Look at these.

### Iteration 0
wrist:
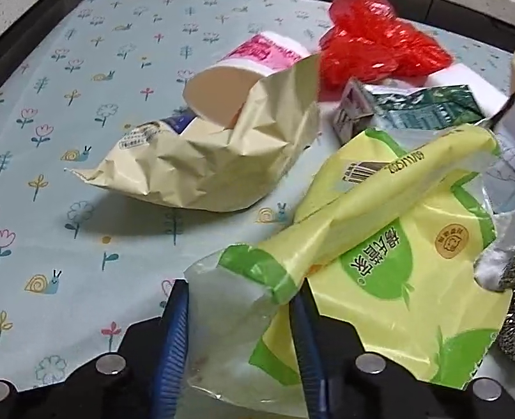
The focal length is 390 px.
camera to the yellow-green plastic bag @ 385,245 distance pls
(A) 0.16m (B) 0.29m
(A)
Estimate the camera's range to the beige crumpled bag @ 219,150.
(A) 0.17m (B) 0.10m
(A)
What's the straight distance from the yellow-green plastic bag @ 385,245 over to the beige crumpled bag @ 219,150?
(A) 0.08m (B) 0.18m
(A)
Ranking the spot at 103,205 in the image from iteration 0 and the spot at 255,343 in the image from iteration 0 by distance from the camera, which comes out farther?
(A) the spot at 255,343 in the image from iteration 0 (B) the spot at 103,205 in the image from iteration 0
(B)
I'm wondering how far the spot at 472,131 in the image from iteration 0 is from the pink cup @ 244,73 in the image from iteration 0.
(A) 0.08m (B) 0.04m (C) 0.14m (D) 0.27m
(C)

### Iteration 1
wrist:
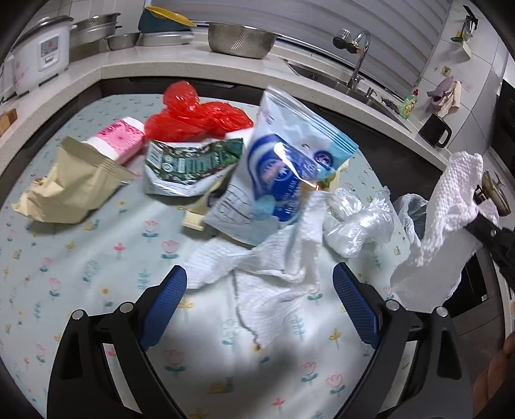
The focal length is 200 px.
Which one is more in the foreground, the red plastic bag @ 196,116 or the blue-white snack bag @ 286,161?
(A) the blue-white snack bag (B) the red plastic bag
(A)
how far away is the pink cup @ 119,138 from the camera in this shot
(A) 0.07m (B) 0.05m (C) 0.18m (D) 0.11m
(C)
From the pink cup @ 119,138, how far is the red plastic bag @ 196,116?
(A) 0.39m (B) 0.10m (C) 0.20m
(B)

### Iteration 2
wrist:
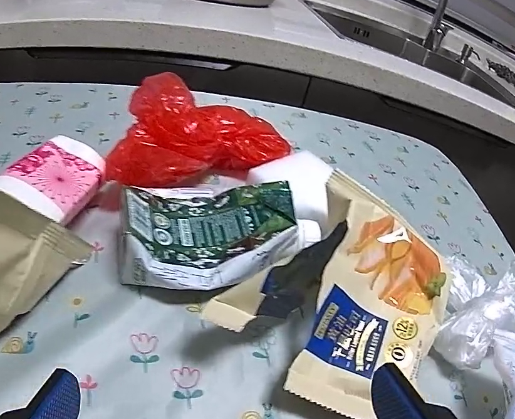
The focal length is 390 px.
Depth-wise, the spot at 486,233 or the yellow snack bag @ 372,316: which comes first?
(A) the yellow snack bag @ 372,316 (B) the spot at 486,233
(A)
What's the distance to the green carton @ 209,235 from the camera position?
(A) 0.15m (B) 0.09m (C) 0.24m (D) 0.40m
(C)
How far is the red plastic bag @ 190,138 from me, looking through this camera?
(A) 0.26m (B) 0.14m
(A)

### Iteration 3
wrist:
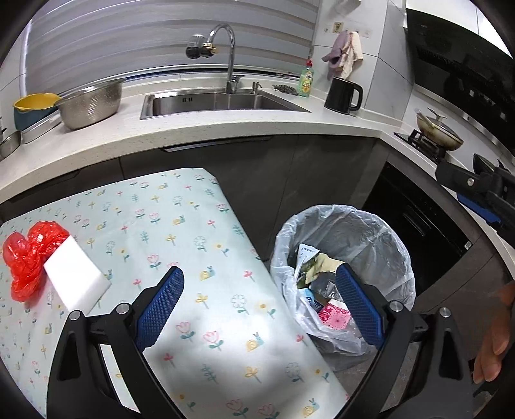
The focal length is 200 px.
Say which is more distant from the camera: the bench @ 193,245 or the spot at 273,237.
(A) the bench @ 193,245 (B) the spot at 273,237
(B)
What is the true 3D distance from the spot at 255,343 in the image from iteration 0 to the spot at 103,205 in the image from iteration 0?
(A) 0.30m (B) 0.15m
(B)
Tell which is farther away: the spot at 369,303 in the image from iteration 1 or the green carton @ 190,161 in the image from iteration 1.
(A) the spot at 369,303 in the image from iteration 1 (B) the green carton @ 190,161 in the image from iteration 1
(B)
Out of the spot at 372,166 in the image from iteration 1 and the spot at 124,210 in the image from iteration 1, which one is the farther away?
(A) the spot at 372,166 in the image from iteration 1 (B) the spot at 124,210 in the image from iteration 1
(A)
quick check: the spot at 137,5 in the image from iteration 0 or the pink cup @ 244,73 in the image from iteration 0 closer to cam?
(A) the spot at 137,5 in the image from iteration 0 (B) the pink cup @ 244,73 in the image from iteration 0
(B)
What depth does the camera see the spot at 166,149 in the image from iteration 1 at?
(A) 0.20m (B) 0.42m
(A)
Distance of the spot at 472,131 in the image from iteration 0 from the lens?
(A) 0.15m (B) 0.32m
(A)
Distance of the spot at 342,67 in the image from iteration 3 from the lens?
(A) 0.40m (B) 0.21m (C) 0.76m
(C)
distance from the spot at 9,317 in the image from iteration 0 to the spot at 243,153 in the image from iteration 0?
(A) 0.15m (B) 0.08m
(A)
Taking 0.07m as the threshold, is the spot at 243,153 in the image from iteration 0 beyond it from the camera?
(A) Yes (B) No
(A)
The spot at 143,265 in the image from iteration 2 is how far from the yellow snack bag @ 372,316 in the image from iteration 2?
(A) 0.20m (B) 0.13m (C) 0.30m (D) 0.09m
(B)
